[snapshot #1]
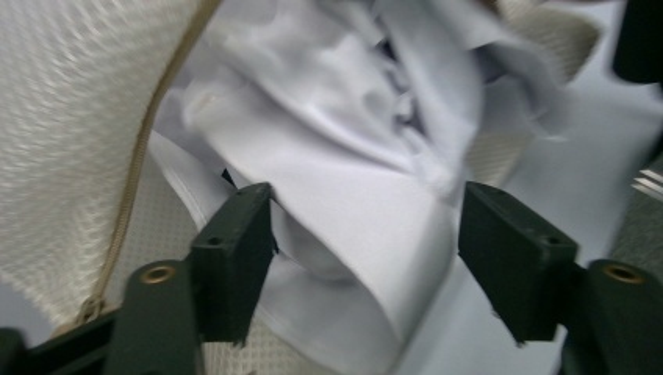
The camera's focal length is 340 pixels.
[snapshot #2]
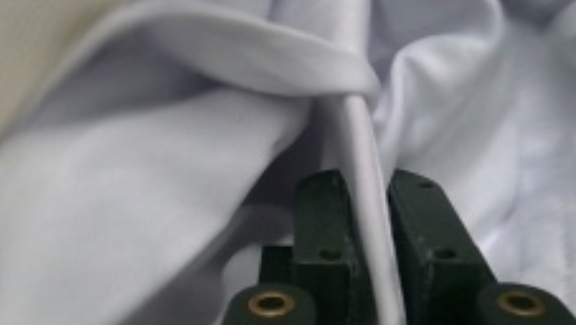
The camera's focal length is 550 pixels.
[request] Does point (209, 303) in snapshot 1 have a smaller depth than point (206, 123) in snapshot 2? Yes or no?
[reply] yes
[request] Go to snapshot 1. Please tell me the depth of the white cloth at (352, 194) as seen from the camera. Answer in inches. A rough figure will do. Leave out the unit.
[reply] 4
